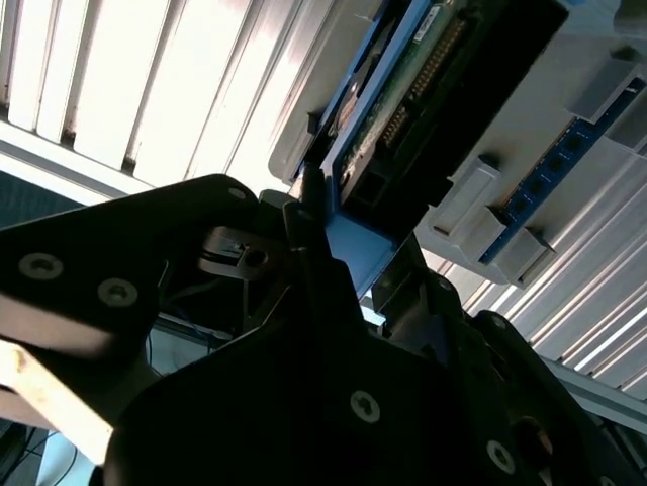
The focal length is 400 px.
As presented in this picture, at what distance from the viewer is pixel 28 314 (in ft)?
0.20

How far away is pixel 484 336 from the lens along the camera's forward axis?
0.11 metres

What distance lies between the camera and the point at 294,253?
3.76 inches

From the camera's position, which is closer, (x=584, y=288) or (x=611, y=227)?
(x=611, y=227)

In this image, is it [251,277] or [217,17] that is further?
[217,17]

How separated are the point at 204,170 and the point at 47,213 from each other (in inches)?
46.41

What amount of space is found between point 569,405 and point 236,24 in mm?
234

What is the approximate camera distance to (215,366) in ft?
0.22

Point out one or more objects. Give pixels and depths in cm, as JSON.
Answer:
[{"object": "blue carrier", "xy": [353, 249], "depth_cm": 11.8}]

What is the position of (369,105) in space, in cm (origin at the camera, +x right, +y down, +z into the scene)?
(1.5, -4.4, 13.0)

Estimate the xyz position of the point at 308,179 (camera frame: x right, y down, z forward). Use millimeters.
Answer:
(-4, -20, 134)

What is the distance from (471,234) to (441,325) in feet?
0.67

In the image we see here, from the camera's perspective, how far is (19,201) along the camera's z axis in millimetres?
1165

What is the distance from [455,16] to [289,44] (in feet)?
0.51

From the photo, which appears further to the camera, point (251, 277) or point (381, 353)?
point (251, 277)

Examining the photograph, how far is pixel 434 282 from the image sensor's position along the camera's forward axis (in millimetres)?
116

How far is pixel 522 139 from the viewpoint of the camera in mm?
252

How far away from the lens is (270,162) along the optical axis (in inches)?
10.28
